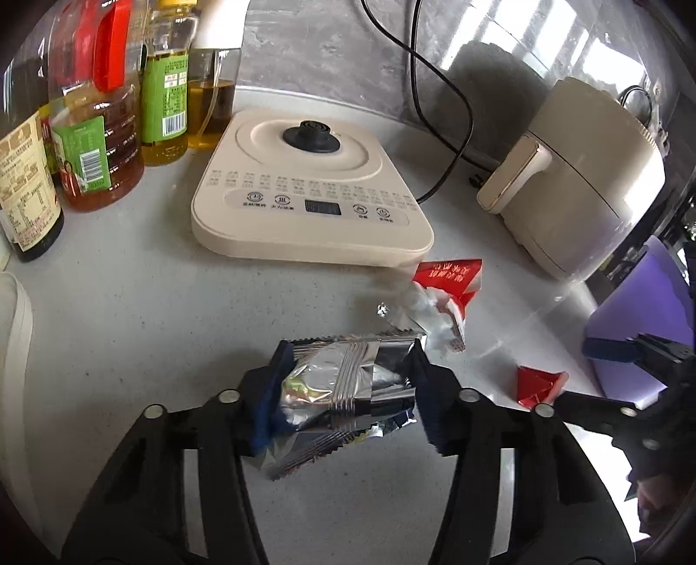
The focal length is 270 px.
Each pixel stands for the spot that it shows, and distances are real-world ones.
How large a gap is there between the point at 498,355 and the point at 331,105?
31.8 cm

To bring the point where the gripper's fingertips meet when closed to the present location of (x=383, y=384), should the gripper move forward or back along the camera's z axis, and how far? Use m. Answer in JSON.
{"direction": "back", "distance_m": 0.036}

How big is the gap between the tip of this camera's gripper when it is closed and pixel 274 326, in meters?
0.040

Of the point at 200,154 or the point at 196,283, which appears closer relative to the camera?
the point at 196,283

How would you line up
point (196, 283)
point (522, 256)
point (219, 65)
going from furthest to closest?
1. point (522, 256)
2. point (219, 65)
3. point (196, 283)

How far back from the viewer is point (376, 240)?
16.5 cm

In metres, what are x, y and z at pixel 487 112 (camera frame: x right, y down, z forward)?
(0.213, -0.253, 0.308)

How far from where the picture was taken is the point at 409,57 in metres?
0.239

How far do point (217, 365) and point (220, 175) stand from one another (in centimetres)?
12.3

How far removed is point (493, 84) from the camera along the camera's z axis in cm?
26.8

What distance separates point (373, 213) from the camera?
0.181 meters

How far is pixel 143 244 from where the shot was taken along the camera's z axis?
0.137 metres

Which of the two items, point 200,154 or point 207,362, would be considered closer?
point 207,362

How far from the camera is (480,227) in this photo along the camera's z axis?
0.957 ft

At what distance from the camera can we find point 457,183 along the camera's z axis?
360mm

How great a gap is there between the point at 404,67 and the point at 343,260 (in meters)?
0.279

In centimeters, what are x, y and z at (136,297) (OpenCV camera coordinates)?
(-11.8, 1.0, 11.6)

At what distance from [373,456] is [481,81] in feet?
1.433

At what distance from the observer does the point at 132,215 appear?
14.6 centimetres

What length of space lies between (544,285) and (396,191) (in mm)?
228

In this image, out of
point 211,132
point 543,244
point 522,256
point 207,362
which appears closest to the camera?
point 207,362

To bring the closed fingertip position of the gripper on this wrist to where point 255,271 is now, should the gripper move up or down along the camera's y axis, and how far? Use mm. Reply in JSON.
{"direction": "up", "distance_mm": 39}

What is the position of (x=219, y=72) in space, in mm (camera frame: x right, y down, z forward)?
(-121, -194, 174)

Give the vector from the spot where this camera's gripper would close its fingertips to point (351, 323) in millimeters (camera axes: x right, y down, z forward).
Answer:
(3, -9, 23)

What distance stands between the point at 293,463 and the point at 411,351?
6.6cm

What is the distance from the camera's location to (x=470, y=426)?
0.205ft
